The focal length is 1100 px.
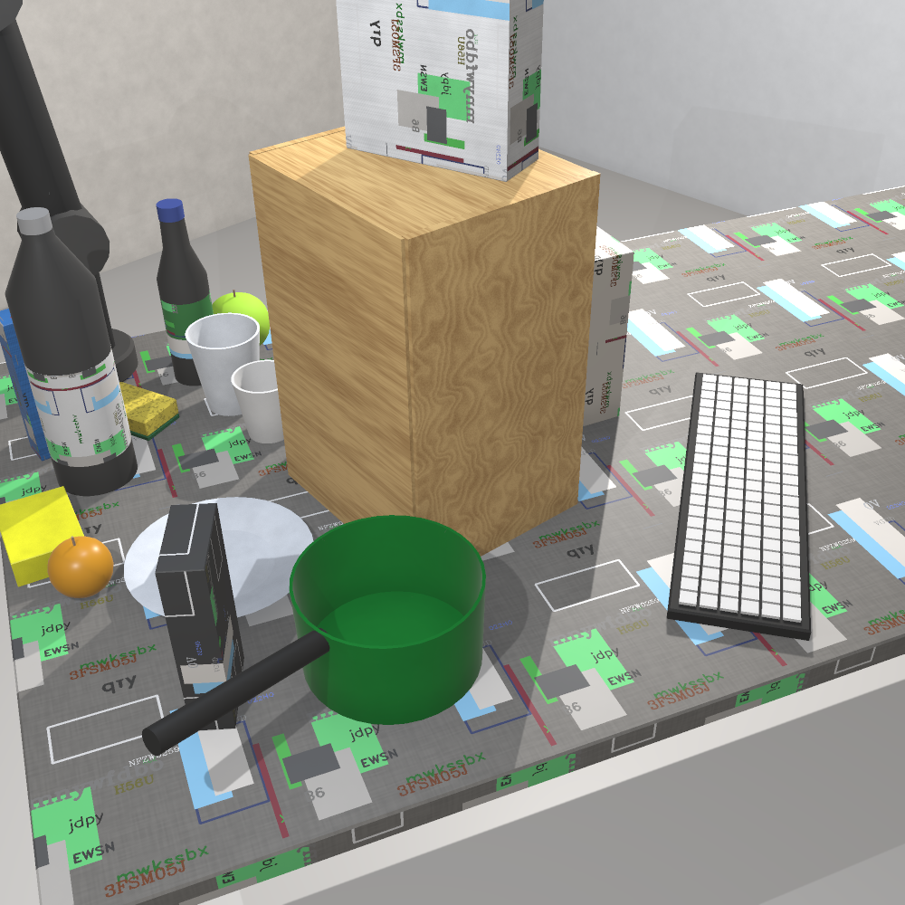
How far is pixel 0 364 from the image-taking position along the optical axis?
1431 millimetres

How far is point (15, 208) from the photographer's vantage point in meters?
3.382

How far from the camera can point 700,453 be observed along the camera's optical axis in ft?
4.010

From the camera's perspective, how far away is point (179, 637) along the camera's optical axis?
86.9 centimetres

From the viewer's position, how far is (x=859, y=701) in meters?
2.137

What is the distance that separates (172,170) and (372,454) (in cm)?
297.1

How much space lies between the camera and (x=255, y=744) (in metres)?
0.923

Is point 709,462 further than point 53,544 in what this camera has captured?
Yes

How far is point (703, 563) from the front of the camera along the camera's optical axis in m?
1.075

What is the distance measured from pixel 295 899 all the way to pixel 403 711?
104.6 centimetres

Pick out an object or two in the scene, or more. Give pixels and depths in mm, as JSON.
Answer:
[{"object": "cup", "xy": [259, 404], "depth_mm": 1236}, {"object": "pot", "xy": [367, 604], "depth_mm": 1052}]

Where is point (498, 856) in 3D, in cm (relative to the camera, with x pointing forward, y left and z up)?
(187.1, -7.8, -68.9)

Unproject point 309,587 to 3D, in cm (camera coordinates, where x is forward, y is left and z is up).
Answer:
(99.9, 13.0, -12.3)

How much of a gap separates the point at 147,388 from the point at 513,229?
63.6 cm

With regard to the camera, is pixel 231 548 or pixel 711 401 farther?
pixel 711 401

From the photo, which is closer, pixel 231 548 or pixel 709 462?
pixel 231 548

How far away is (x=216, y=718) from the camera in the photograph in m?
0.814

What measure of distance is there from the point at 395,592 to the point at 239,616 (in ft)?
0.493
